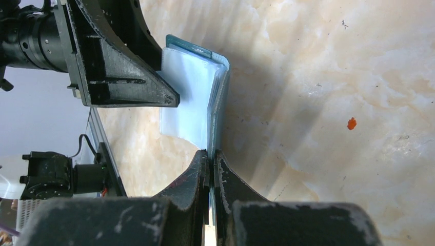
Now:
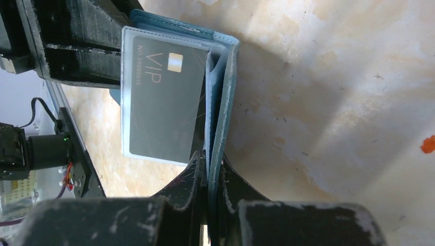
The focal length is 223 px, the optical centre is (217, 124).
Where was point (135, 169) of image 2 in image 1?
[160, 184]
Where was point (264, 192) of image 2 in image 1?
[257, 183]
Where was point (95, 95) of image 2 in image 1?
[130, 127]
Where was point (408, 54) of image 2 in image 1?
[332, 69]
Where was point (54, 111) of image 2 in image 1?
[95, 146]
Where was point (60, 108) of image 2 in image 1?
[100, 143]
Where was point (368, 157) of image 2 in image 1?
[319, 139]
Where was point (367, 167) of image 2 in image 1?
[320, 146]
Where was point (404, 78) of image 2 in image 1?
[332, 84]
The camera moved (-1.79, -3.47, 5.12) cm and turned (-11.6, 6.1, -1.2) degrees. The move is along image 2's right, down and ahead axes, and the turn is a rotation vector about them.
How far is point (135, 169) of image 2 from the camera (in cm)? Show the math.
Match in image 1: (160, 184)
Lens distortion: small
Corrected for the turn = (160, 184) rotated by (11.6, -6.1, 1.2) degrees = (135, 137)
Shift in y = 137 - 169 = -32 px
Pixels from centre = 137 - 124 = 13 px
Depth = (focal length × move down - pixels from centre × move ahead) / shift = (223 × (-3.47) - 13 × 5.12) / (-32) = (-773.81 - 66.56) / (-32) = -840.37 / (-32) = 26.3 cm
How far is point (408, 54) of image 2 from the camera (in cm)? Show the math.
Match in image 1: (332, 69)
Lens distortion: small
Corrected for the turn = (332, 69) rotated by (11.6, -6.1, 1.2) degrees = (312, 24)
Shift in x = 312 - 408 = -96 px
Pixels from centre = 312 - 217 = 95 px
Depth = (focal length × move right - pixels from centre × move ahead) / shift = (223 × (-1.79) - 95 × 5.12) / (-96) = (-399.17 - 486.4) / (-96) = -885.57 / (-96) = 9.2 cm
